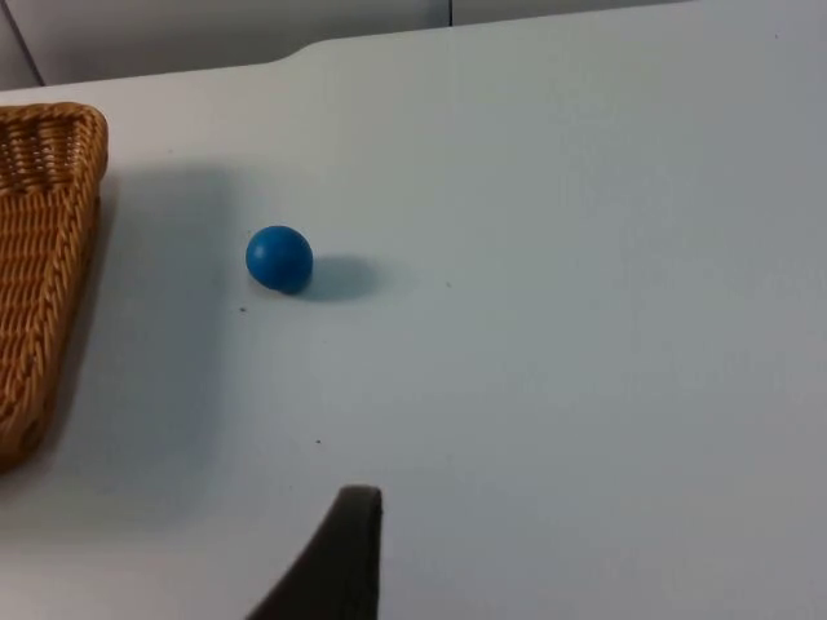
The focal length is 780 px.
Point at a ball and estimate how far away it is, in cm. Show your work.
Pixel: (278, 258)
Opposite edges: (246, 260), (313, 260)
Span in pixels = 313 - 246 = 67 px
Real span ~ 4.2 cm
Depth = focal length * real span / span in pixels = 780 * 4.2 / 67 = 48.9 cm
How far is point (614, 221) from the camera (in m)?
0.549
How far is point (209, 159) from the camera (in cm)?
62.6
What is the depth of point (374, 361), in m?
0.480
